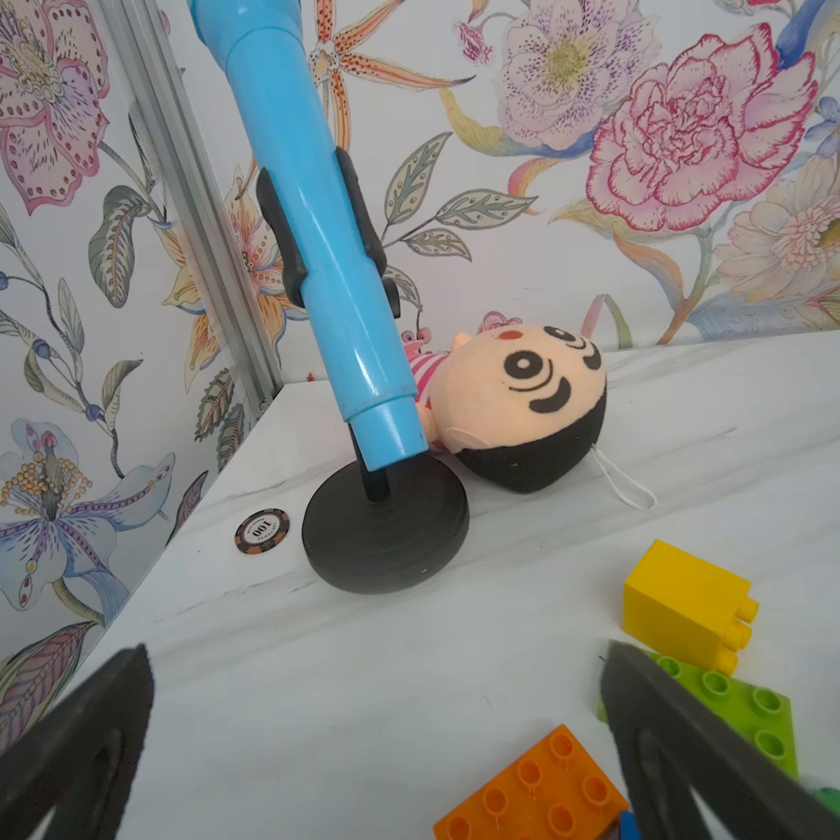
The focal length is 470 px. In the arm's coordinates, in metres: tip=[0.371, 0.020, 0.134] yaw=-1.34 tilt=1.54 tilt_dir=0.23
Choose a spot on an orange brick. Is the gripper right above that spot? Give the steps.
Orange brick: pixel (533, 792)
Going straight down, the gripper lands: below the picture
Error right in the picture ≈ 0.033 m
Error up in the picture ≈ 0.027 m
Picture right, in the arm's axes = (cos(yaw), sin(yaw)) = (cos(-1.34), sin(-1.34)) = (0.229, -0.973)
Picture up, in the arm's axes = (-sin(yaw), cos(yaw)) = (0.973, 0.229)
Move = error right * picture right + error up * picture up = 0.033 * (0.229, -0.973) + 0.027 * (0.973, 0.229) = (0.034, -0.026) m
Goal = tip + move = (0.371, 0.020) + (0.034, -0.026) = (0.405, -0.006) m
Length of the move = sqrt(0.034^2 + (-0.026)^2) = 0.043 m
Lined up (within 0.02 m)? 0.043 >= 0.02, so no
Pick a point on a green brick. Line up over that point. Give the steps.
Green brick: pixel (733, 705)
Going straight down, the gripper lands: below the picture
Error right in the picture ≈ 0.115 m
Error up in the picture ≈ 0.047 m
Picture right, in the arm's axes = (cos(yaw), sin(yaw)) = (cos(-1.34), sin(-1.34)) = (0.229, -0.973)
Picture up, in the arm's axes = (-sin(yaw), cos(yaw)) = (0.973, 0.229)
Move = error right * picture right + error up * picture up = 0.115 * (0.229, -0.973) + 0.047 * (0.973, 0.229) = (0.072, -0.101) m
Goal = tip + move = (0.371, 0.020) + (0.072, -0.101) = (0.443, -0.081) m
Length of the move = sqrt(0.072^2 + (-0.101)^2) = 0.124 m
Lined up before the move (within 0.02 m)? 0.124 >= 0.02, so no
